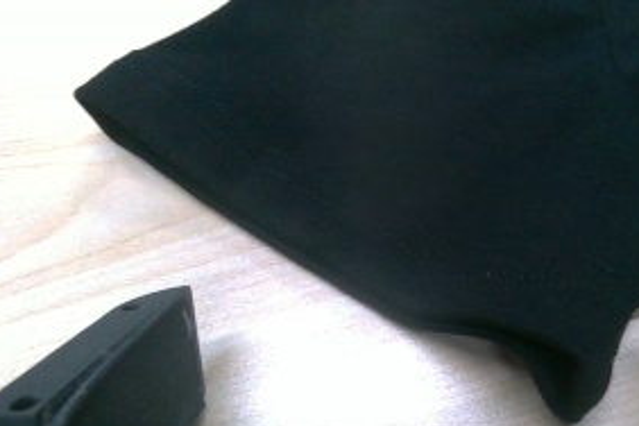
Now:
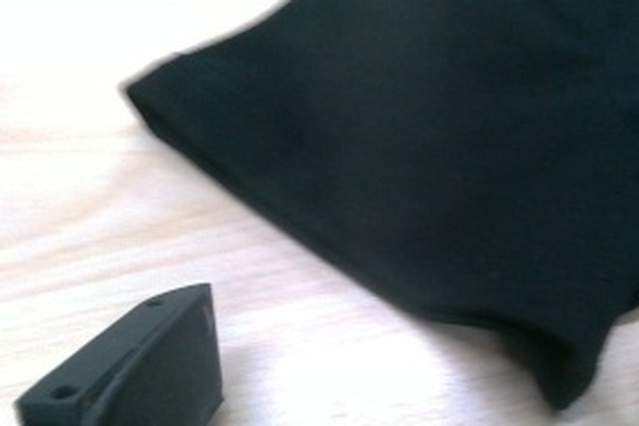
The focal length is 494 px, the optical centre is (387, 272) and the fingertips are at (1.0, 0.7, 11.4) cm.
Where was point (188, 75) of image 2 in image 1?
[144, 73]
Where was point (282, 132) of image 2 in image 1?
[252, 130]
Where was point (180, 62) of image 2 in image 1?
[133, 60]
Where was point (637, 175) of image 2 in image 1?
out of view
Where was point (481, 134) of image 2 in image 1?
[471, 116]
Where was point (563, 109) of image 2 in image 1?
[561, 82]
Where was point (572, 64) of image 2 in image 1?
[570, 31]
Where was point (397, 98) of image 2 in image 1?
[377, 83]
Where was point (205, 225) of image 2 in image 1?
[174, 237]
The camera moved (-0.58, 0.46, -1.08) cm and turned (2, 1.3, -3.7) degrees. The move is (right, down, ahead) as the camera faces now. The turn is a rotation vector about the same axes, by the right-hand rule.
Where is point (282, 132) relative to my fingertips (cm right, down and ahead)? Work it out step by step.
Same point in image 1: (252, 130)
Lens distortion: small
Corrected for the turn = (252, 130) rotated by (-2, -1.3, 3.7) degrees = (250, 139)
Disparity in x = 250 - 282 = -32 px
Pixels from centre = 250 - 387 = -137 px
Depth = (focal length · move right - pixels from centre · move ahead) / disparity = (494 · (-0.58) - (-137) · (-1.08)) / (-32) = (-286.52 - 147.96) / (-32) = -434.48 / (-32) = 13.6 cm
Right of the camera = (x - centre x) · depth / focal length = (282 - 387) · 13.6 / 494 = -2.9 cm
Down from the camera = (y - centre y) · depth / focal length = (132 - 272) · 13.6 / 494 = -3.9 cm
Offset = (right, down, depth) - fingertips = (-2.9, -3.9, 13.6) - (1.0, 0.7, 11.4) = (-3.9, -4.6, 2.2) cm
Between the fingers? no
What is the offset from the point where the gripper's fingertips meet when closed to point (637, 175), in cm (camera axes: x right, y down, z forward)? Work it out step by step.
Same point in image 1: out of view, so can't triangulate
Depth by eye ≈ 13.4 cm
Right of the camera = (x - centre x) · depth / focal length = (637 - 387) · 13.4 / 494 = 6.8 cm
Down from the camera = (y - centre y) · depth / focal length = (175 - 272) · 13.4 / 494 = -2.6 cm
Offset = (right, down, depth) - fingertips = (6.8, -2.6, 13.4) - (1.0, 0.7, 11.4) = (5.8, -3.3, 2.0) cm
Between the fingers? no
